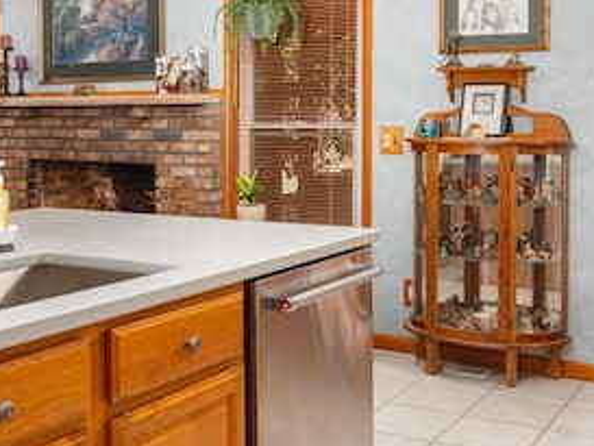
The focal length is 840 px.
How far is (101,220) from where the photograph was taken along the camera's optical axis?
8.50 ft

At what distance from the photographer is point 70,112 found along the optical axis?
5572 mm

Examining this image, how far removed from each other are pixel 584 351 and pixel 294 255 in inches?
105

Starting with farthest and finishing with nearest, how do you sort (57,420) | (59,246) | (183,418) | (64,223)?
(64,223)
(59,246)
(183,418)
(57,420)

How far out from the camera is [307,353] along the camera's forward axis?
2127 millimetres

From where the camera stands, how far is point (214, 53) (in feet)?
16.8

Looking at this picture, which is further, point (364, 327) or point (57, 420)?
point (364, 327)

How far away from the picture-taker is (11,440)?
1.34 meters

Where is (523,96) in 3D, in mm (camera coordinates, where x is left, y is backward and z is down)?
(-1138, -4222, -639)

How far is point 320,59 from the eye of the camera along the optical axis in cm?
483

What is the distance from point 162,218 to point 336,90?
2.32 m

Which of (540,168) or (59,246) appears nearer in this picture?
(59,246)

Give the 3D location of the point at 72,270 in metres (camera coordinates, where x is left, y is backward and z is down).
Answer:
(0.52, -1.96, 0.11)

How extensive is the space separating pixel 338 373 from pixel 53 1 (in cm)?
436

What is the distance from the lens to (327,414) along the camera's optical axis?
87.0 inches

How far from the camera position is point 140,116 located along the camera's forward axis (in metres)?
5.30

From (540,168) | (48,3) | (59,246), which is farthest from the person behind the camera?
(48,3)

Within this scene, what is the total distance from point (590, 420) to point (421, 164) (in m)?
1.44

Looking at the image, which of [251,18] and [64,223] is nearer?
[64,223]

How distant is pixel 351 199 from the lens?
4826 mm

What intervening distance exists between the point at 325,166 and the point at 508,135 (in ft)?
3.80

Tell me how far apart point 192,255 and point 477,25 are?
9.27 feet

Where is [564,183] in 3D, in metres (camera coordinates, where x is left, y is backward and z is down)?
(-1.29, -4.11, -0.20)
